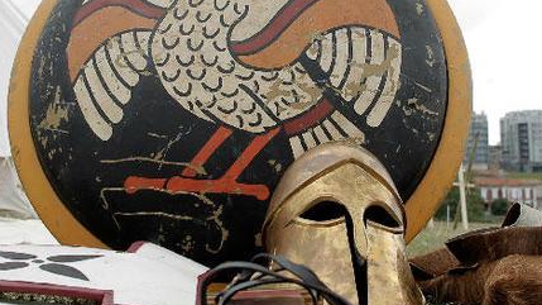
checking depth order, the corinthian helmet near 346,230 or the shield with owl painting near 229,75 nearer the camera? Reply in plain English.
Of the two, the corinthian helmet near 346,230 and the shield with owl painting near 229,75, the one nearest the camera is the corinthian helmet.
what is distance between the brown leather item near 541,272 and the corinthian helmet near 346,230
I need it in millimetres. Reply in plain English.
Measured in 3D, the distance from the brown leather item near 541,272 to the corinthian helmet near 346,230 is 365 millimetres.
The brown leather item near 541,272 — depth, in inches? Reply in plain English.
In camera coordinates, the brown leather item near 541,272 has a depth of 61.4 inches.
